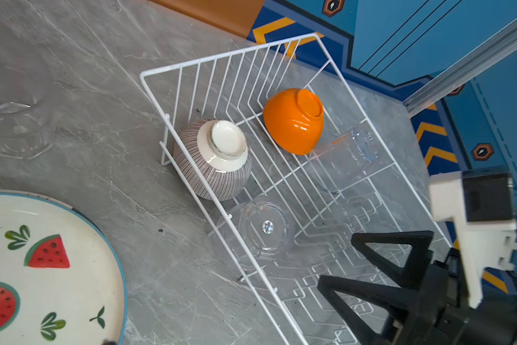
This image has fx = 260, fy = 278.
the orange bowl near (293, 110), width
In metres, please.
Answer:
0.102
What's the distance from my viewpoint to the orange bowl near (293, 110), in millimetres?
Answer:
410
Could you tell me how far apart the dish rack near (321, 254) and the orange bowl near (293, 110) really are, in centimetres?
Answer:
22.9
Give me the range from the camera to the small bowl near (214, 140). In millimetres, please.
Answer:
310
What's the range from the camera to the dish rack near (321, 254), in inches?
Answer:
17.5
